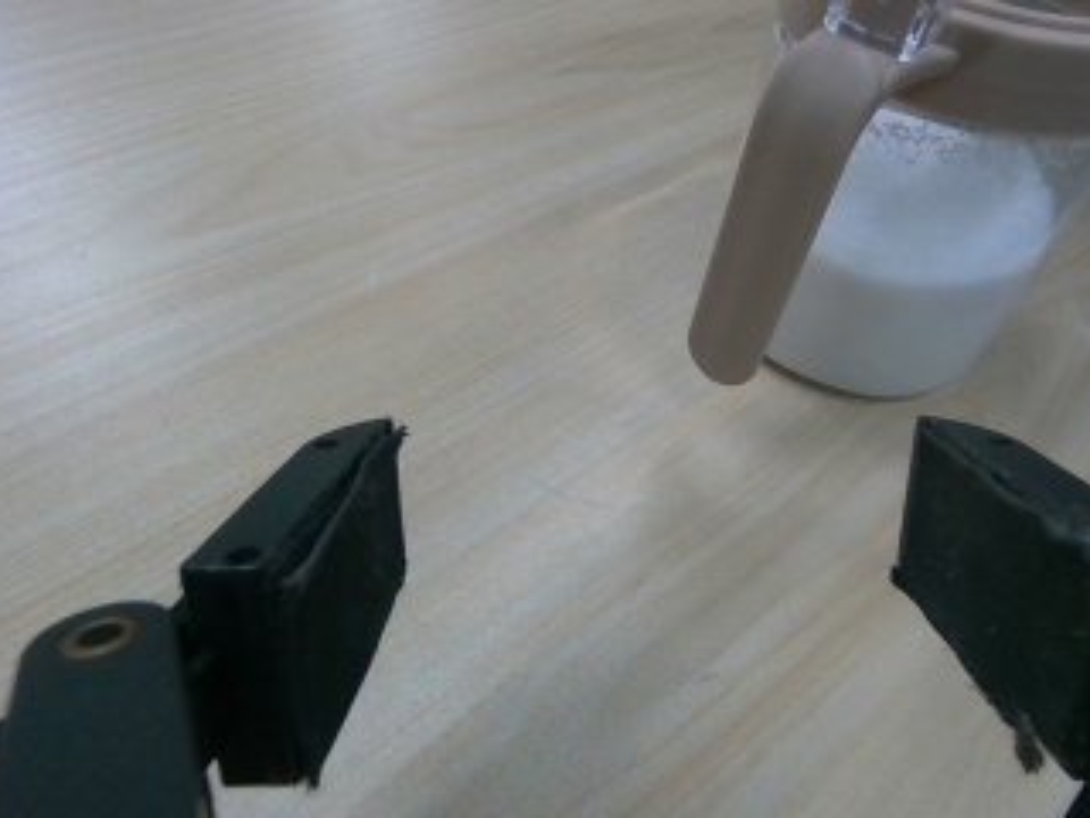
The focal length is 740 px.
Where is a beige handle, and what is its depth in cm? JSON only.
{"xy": [832, 80], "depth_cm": 12.0}
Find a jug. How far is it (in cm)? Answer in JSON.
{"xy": [948, 110], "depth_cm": 13.3}
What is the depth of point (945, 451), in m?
0.089
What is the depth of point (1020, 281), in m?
0.177
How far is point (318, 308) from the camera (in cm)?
20.0
